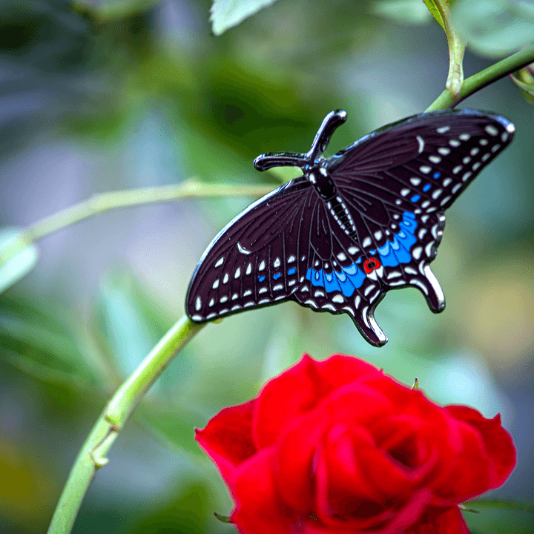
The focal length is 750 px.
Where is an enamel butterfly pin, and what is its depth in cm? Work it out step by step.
Pixel: (348, 221)
Edge pixels: (188, 314), (511, 125)
Span in the image = sqrt((511 - 188)^2 + (314 - 125)^2) = 374 px
Actual span: about 5.5 cm
Distance from the camera = focal length * actual span / span in the image = 750 * 5.5 / 374 = 11.0 cm
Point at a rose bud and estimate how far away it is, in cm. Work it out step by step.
Pixel: (352, 455)
Edge pixels: (201, 446), (515, 461)
Span in the image = sqrt((515 - 201)^2 + (461 - 446)^2) = 314 px
Actual span: about 4.2 cm
Distance from the camera = focal length * actual span / span in the image = 750 * 4.2 / 314 = 10.0 cm
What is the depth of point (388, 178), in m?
0.11
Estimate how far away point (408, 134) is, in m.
0.10
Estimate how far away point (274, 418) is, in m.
0.10
